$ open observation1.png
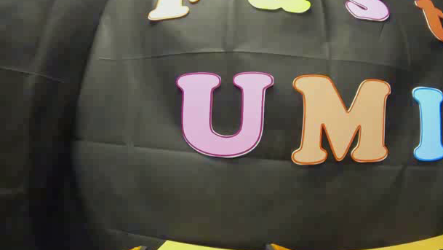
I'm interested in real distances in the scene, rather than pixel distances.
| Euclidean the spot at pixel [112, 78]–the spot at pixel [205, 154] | 47.1 centimeters |
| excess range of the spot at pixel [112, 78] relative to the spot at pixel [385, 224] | 22.2 centimeters |
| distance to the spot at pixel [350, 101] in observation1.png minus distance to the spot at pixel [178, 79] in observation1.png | -10.9 centimeters |
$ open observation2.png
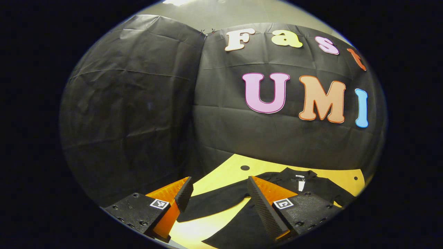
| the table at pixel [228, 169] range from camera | 53.5 centimeters |
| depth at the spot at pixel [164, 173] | 63.4 centimeters |
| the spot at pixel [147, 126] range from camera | 53.7 centimeters |
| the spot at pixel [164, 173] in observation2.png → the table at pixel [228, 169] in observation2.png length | 46.9 centimeters |
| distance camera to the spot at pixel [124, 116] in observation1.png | 73.2 centimeters |
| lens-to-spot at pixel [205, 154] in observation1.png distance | 67.8 centimeters |
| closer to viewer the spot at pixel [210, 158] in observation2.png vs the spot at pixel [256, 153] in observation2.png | the spot at pixel [256, 153] in observation2.png |
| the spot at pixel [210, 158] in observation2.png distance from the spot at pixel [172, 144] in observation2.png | 33.5 centimeters |
